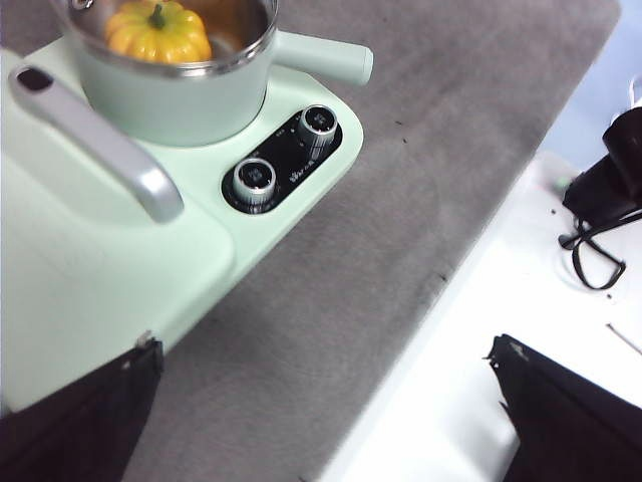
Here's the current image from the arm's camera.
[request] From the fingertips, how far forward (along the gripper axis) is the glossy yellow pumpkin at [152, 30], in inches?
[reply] The glossy yellow pumpkin at [152, 30] is 10.9 in ahead.
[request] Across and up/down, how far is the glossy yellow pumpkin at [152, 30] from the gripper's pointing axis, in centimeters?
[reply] The sideways and vertical offset from the gripper's axis to the glossy yellow pumpkin at [152, 30] is 13.5 cm to the left and 9.9 cm up.
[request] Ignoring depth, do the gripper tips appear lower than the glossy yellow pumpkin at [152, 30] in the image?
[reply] Yes.
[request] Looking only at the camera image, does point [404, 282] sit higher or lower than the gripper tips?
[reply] Point [404, 282] is higher in the camera image.
